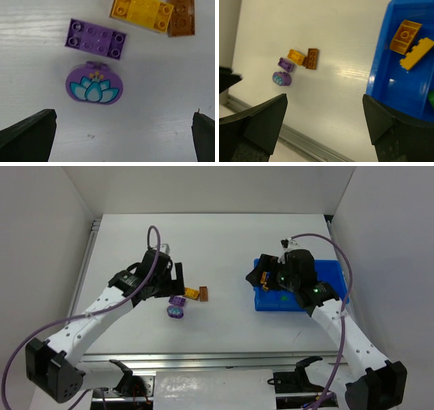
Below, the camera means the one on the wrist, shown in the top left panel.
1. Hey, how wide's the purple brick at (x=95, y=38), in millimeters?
About 31mm.
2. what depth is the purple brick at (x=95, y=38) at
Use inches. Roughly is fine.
Maybe 11in.
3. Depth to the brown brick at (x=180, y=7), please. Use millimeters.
Roughly 301mm from the viewpoint.
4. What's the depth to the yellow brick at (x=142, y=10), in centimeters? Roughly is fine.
The yellow brick at (x=142, y=10) sits about 27cm away.
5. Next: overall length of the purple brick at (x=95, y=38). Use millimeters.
I'd say 61mm.
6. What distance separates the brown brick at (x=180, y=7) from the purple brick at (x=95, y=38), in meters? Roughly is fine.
Roughly 0.11m in a straight line.
